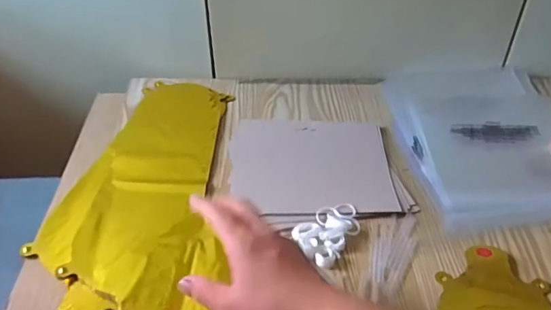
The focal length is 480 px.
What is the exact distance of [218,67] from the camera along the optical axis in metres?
0.77

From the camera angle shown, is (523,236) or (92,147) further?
(92,147)

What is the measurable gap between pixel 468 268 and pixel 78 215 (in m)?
0.42

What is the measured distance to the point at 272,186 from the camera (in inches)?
23.29

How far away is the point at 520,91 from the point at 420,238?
1.260ft

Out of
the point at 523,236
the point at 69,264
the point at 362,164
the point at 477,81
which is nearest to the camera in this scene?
the point at 69,264

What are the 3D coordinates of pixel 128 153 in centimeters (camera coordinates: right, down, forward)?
(-19.1, -0.2, 61.9)

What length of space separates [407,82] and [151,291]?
20.58 inches

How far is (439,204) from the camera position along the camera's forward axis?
1.842 ft

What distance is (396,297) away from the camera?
465 mm

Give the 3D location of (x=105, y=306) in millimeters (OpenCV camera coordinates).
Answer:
(-161, 144, 451)

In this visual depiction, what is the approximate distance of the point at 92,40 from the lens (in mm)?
787

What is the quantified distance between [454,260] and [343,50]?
378mm

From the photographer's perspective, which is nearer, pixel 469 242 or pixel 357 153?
pixel 469 242

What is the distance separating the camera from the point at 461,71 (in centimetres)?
77.9

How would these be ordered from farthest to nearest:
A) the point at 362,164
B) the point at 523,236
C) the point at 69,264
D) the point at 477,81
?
the point at 477,81
the point at 362,164
the point at 523,236
the point at 69,264

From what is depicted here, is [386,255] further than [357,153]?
No

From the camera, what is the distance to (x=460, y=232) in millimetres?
531

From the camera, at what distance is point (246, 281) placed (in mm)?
345

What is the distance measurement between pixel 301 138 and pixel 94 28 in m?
0.40

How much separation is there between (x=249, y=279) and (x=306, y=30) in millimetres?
488

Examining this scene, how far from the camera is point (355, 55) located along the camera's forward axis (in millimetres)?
752

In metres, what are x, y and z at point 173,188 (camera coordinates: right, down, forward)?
(-0.122, 0.040, 0.573)
